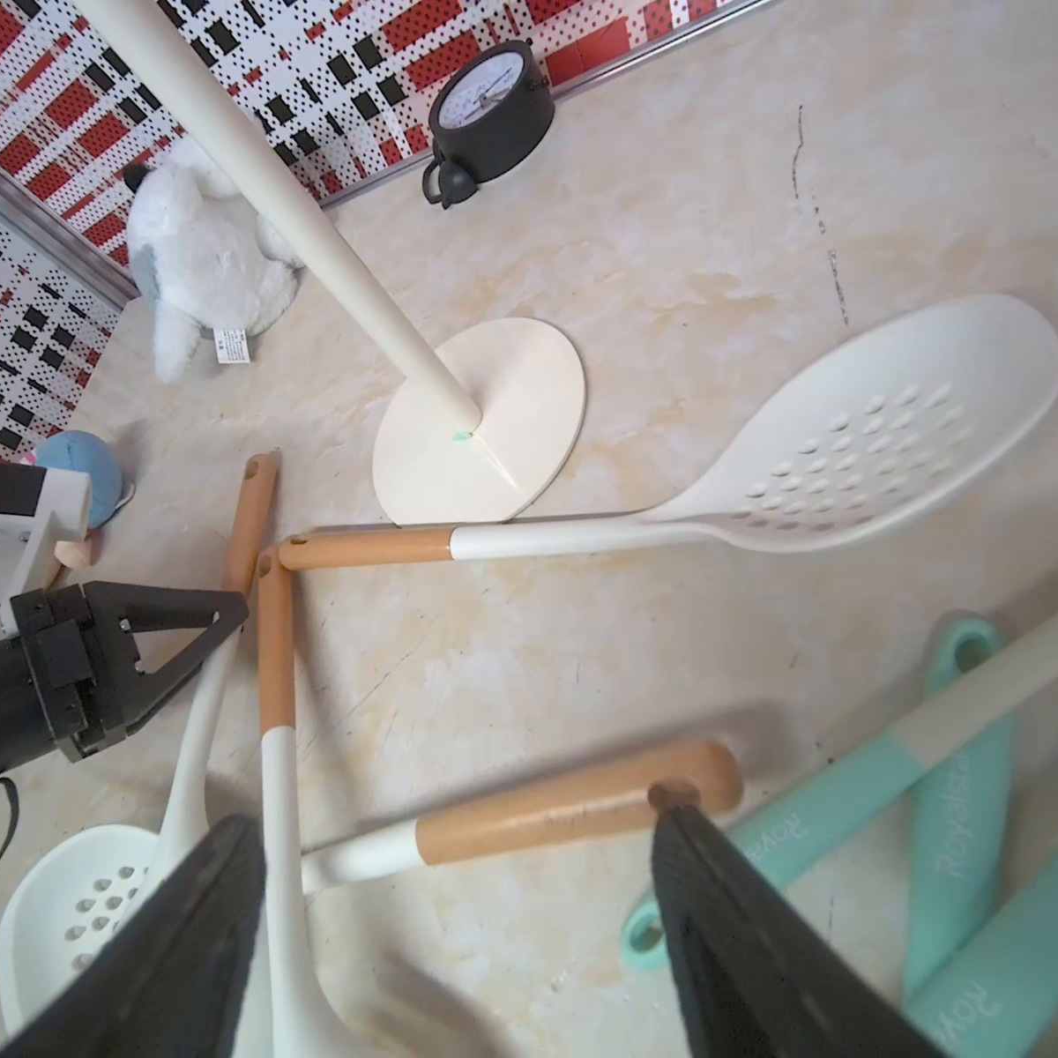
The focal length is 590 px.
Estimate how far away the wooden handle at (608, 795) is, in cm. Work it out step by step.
Physical size ≈ 12.6 cm
Edges: (416, 834), (738, 769)
Size in the image = sqrt((738 - 416)^2 + (834 - 769)^2) = 328 px
Distance = focal length * physical size / size in the image = 590 * 12.6 / 328 = 22.7 cm
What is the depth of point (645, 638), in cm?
24.9
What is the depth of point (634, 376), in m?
0.308
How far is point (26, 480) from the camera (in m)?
0.315
